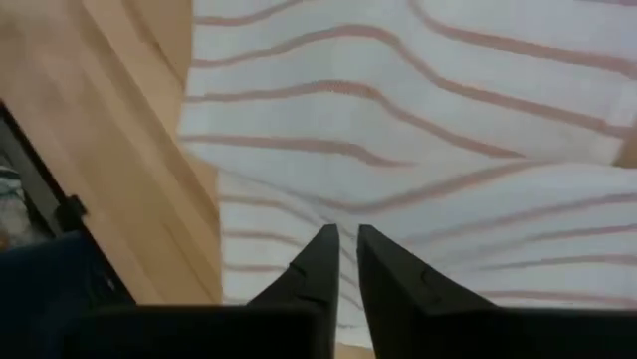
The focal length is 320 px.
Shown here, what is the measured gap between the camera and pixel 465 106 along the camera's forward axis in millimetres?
214

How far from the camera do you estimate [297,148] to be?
0.264 meters

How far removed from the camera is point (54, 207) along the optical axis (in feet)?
1.275

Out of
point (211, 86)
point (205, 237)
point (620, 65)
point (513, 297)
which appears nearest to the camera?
point (620, 65)

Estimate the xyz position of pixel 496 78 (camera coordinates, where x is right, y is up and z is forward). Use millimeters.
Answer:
(114, 66, 204)

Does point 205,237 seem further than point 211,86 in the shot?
Yes

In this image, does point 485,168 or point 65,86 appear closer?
point 485,168

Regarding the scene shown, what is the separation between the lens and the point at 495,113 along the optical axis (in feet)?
0.685

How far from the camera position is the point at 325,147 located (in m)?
0.254

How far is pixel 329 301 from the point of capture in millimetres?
62

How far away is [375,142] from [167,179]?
21.2 centimetres

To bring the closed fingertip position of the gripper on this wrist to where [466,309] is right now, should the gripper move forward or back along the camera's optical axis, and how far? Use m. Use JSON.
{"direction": "back", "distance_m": 0.055}

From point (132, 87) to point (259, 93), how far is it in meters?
0.139

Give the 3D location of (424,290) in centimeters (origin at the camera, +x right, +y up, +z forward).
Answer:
(2.1, -2.1, 6.3)

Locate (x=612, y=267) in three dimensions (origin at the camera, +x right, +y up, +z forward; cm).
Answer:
(19.3, -5.7, 20.8)

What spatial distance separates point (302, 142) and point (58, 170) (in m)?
0.317

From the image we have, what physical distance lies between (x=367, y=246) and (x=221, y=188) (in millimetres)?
236

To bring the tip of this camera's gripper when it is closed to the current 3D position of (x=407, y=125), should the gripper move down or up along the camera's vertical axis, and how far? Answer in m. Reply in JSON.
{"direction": "up", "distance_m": 0.058}

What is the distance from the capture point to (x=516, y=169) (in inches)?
8.37

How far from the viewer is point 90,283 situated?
0.401 metres

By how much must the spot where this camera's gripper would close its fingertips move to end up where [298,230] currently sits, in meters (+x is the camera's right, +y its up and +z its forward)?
(-0.028, -0.025, 0.174)

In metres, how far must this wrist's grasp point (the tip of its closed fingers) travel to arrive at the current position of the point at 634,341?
0.078

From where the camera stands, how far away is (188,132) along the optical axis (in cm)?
29.7

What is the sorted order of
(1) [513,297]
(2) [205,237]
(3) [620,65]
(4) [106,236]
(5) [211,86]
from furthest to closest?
(4) [106,236], (2) [205,237], (5) [211,86], (1) [513,297], (3) [620,65]

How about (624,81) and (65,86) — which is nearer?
(624,81)

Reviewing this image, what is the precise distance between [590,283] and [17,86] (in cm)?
57.7

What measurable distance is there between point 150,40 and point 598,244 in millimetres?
382
